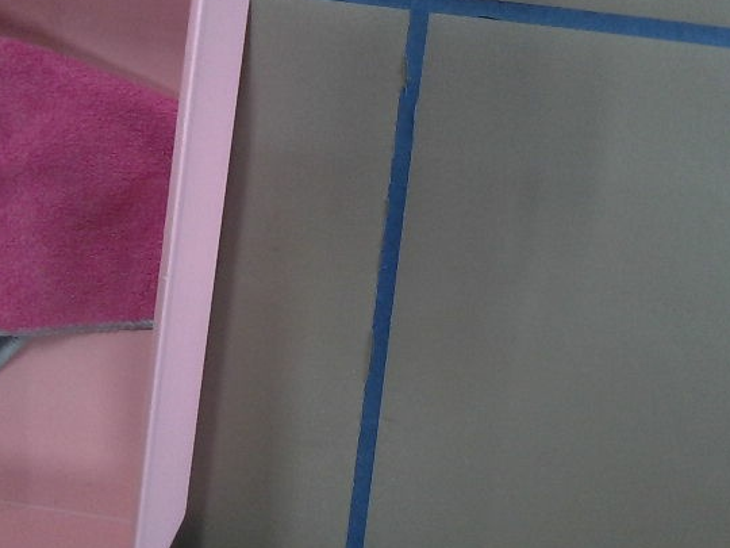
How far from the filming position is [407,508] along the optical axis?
350mm

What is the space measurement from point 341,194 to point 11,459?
0.236 meters

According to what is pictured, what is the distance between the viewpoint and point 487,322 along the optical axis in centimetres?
34.2

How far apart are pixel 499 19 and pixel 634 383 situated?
0.692 feet

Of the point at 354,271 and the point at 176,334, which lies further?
the point at 354,271

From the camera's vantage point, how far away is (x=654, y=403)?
34.2 cm

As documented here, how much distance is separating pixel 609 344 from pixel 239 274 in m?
0.207

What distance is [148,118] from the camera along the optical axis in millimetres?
336

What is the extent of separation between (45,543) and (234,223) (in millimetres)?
195

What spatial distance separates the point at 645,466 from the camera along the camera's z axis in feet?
1.131

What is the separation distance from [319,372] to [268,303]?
0.048m

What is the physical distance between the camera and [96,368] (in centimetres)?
34.8

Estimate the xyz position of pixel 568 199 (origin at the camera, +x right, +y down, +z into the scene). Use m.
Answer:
(0.110, -0.040, 0.337)

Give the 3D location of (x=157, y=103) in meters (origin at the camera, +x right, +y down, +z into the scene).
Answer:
(-0.110, -0.090, 0.336)

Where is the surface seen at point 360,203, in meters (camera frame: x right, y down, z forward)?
(-0.003, -0.038, 0.340)

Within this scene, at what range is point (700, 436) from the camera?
13.50 inches

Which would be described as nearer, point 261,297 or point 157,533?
point 157,533

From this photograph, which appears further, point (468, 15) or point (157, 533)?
point (468, 15)

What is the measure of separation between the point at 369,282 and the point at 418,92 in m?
0.105

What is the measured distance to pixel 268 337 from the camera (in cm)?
34.6

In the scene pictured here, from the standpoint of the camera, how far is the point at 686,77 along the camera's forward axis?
33.0cm
